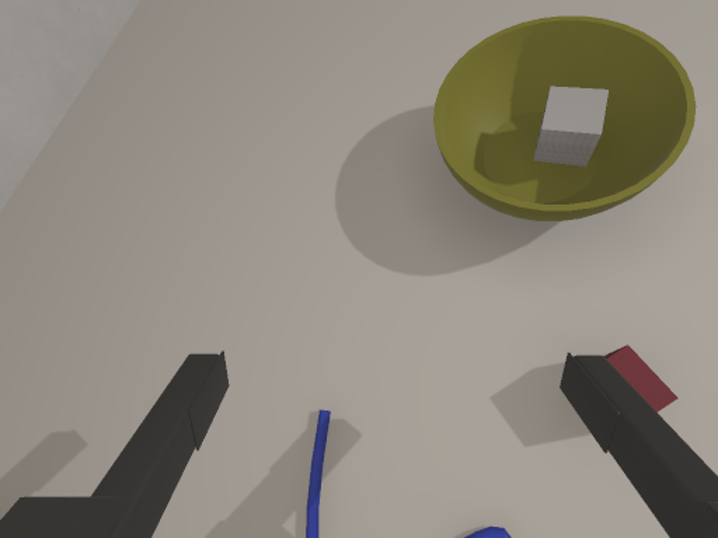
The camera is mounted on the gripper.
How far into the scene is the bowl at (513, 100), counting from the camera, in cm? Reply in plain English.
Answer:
22.6 cm.
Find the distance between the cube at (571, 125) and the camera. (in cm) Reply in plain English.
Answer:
Somewhere near 18.9 cm.
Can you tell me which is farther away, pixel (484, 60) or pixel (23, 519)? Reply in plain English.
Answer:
That's pixel (484, 60).
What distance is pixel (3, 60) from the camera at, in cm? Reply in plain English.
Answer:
I'd say 40.7 cm.
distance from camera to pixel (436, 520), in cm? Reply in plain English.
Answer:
I'd say 17.6 cm.
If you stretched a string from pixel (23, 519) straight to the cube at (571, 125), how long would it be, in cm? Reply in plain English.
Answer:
That's roughly 22.7 cm.
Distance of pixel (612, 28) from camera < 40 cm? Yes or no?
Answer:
yes
